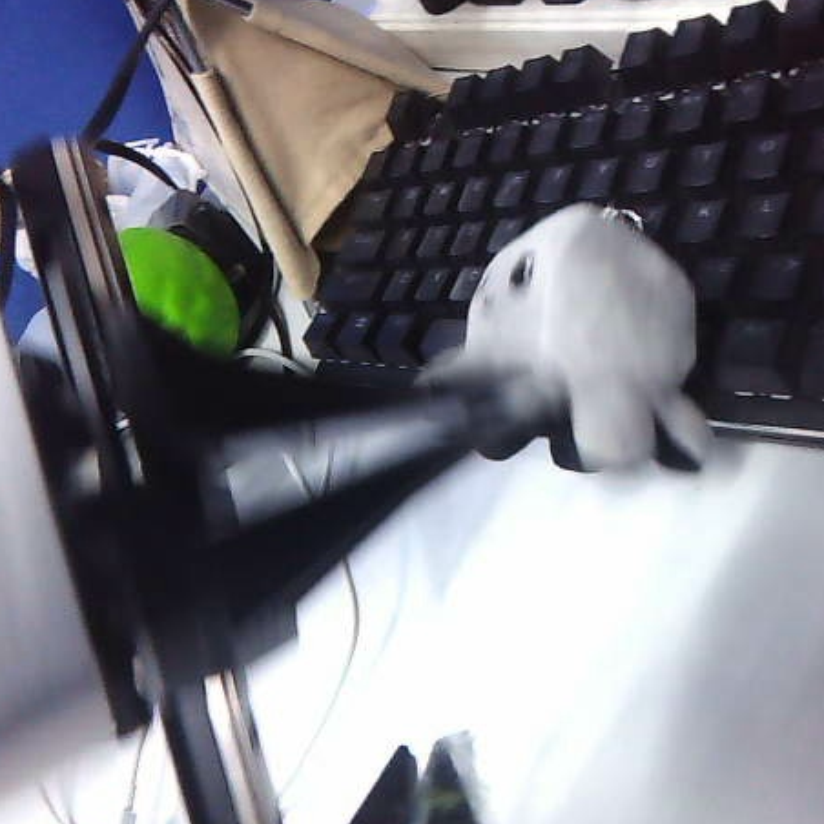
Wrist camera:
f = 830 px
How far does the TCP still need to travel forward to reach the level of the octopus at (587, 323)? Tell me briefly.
Close to 11.7 centimeters.

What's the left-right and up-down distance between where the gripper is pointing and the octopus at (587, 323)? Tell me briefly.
Shift 2.8 centimeters to the right and 0.1 centimeters up.

